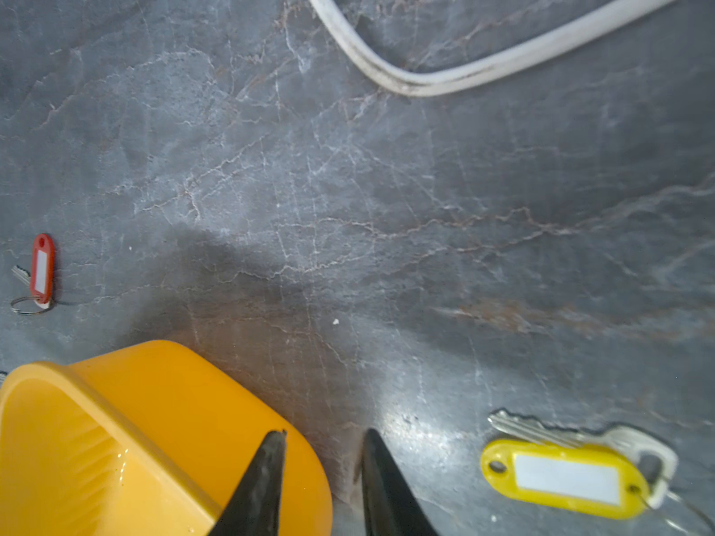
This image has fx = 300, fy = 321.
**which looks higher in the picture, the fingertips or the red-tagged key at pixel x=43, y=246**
The red-tagged key at pixel x=43, y=246

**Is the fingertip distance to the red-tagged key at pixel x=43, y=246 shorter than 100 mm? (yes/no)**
No

